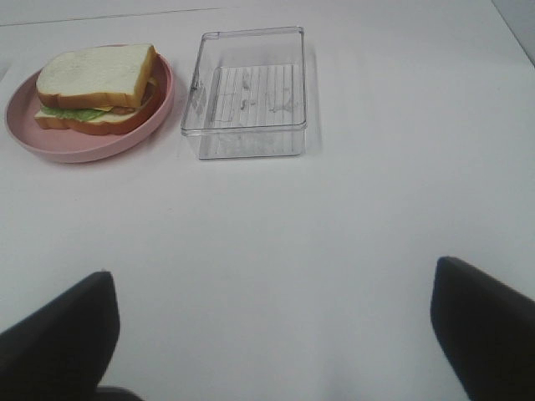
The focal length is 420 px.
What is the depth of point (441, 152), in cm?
43.9
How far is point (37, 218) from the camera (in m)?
0.436
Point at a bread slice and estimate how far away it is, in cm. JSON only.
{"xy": [106, 75], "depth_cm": 49.7}
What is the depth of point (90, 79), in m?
0.495
